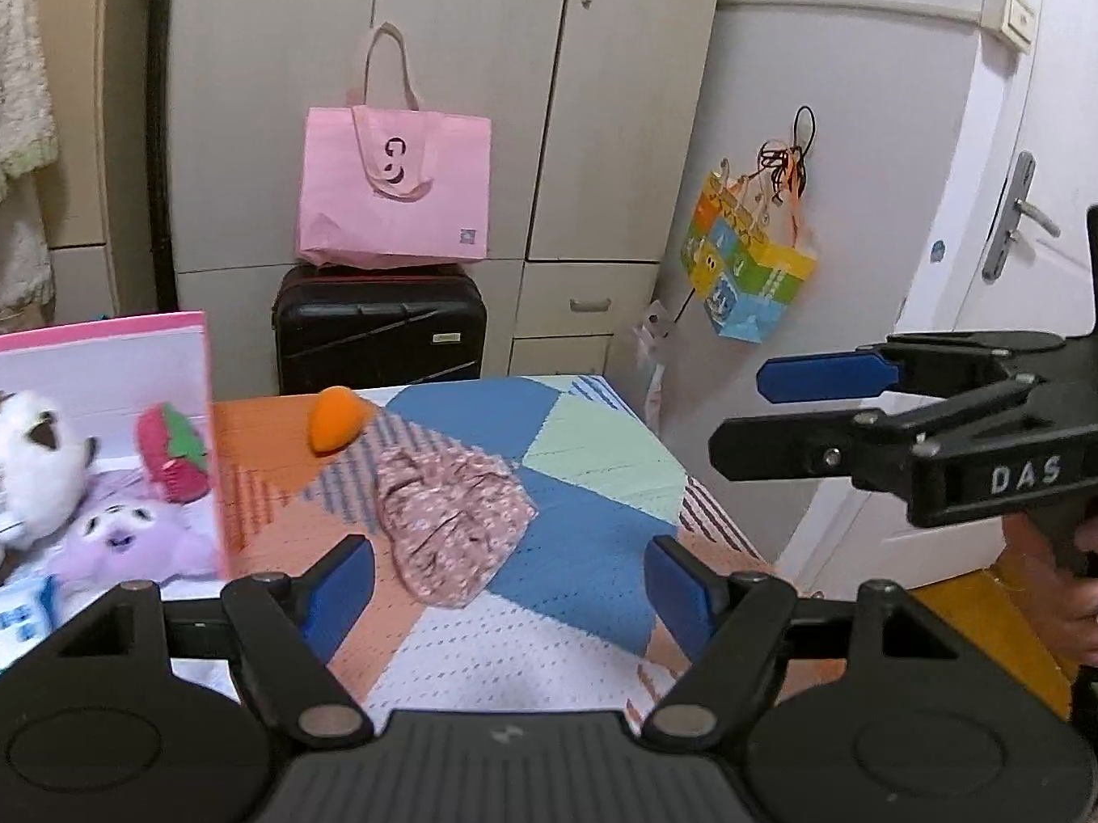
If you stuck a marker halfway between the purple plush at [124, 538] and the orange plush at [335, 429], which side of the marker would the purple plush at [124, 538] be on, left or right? left
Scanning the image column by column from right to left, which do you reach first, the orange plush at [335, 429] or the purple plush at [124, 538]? the orange plush
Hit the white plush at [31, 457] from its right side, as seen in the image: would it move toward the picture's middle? no
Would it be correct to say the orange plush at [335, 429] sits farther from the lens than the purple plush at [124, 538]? yes
